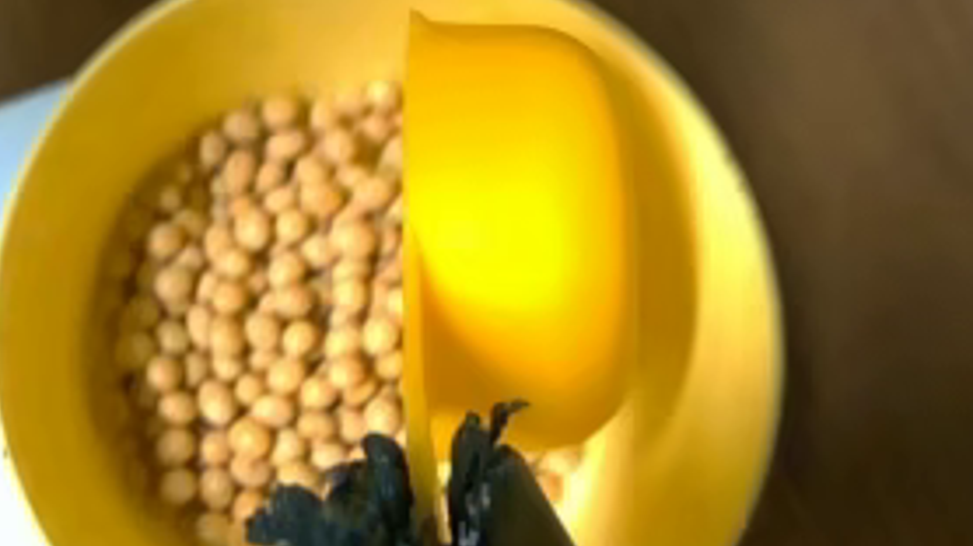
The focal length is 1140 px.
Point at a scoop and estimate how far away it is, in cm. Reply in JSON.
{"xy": [516, 152], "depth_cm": 13.9}
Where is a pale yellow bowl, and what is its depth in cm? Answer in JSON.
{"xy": [288, 22], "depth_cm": 19.6}
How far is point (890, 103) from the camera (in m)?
0.296
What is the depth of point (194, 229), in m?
0.201
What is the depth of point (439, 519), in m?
0.089
